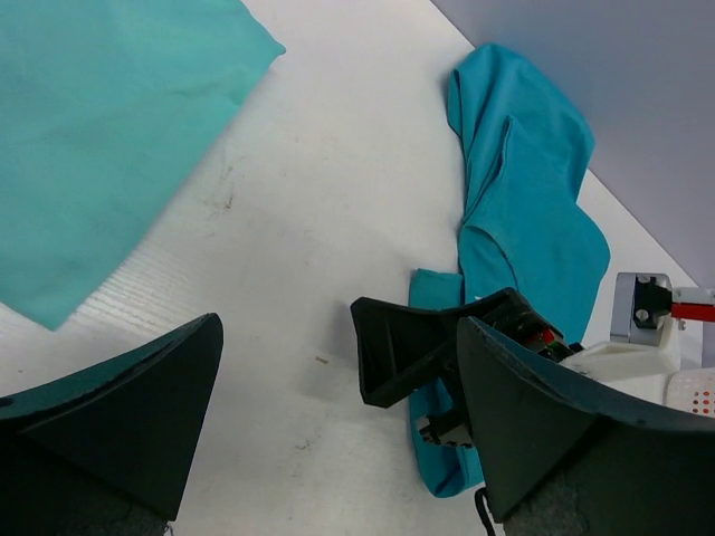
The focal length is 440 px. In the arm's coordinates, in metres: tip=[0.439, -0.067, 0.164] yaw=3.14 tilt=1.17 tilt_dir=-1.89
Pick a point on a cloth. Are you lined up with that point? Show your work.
Cloth: pixel (120, 89)
Going straight down, the gripper lands at: (206, 335)
Gap right in the picture: about -0.064 m
Gap up in the picture: about 0.119 m
Picture right, in the arm's axes = (cos(yaw), sin(yaw)) = (cos(3.14), sin(3.14)) = (-1.000, 0.002)
Picture up, in the arm's axes = (-sin(yaw), cos(yaw)) = (-0.002, -1.000)
Move = gap right * picture right + gap up * picture up = -0.064 * (-1.000, 0.002) + 0.119 * (-0.002, -1.000) = (0.064, -0.119) m
New position = tip + move = (0.439, -0.067) + (0.064, -0.119) = (0.503, -0.186) m
Length of the move = sqrt(0.064^2 + (-0.119)^2) = 0.135 m
Lined up (within 0.02 m)? 0.135 >= 0.02, so no
